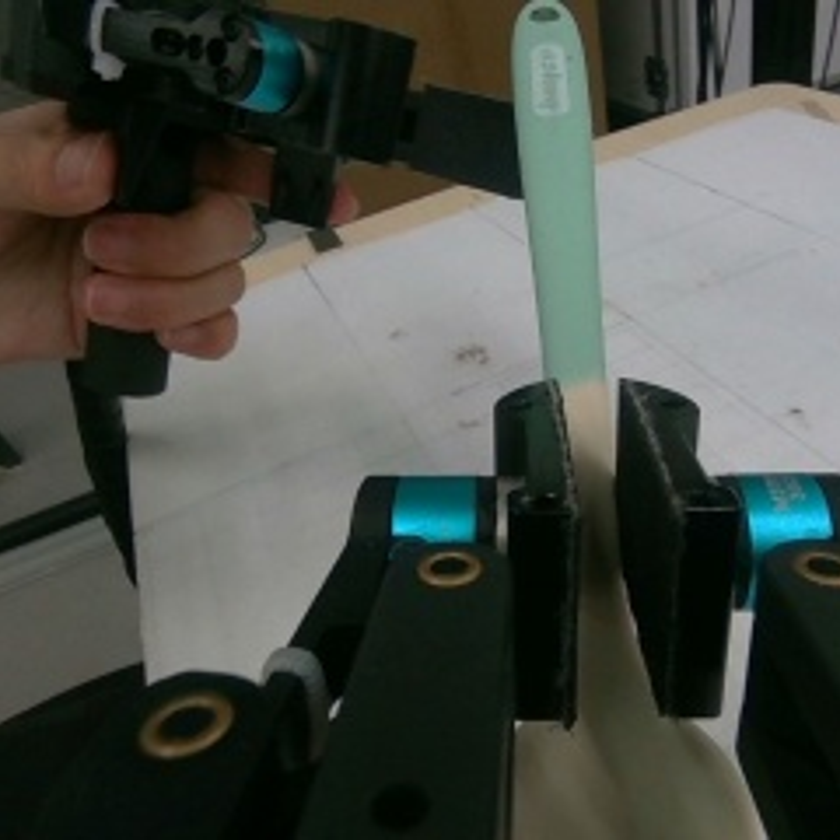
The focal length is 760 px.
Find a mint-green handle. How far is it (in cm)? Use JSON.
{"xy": [551, 71], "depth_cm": 13.8}
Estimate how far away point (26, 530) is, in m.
1.503
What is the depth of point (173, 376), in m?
0.418
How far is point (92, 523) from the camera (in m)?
1.500
